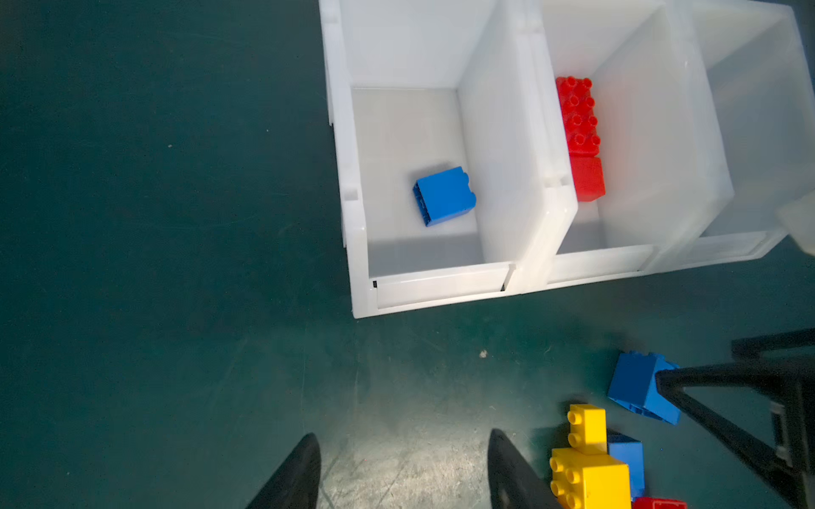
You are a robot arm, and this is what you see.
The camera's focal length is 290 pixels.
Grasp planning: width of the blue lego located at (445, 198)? approx. 41 mm
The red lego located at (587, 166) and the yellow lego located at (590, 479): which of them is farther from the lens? the red lego
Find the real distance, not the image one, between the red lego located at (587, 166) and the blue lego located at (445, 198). approx. 131 mm
